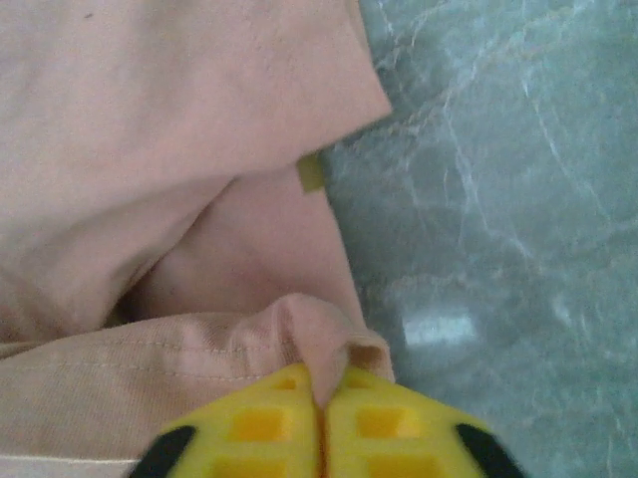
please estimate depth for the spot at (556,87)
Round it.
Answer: Roughly 10cm.
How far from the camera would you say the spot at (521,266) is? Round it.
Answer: Somewhere near 12cm.
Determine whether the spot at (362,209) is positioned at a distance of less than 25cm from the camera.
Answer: Yes
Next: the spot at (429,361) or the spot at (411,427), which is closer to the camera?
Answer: The spot at (411,427).
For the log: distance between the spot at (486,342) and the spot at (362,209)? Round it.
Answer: Close to 6cm.
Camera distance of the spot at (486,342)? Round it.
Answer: That's 13cm.
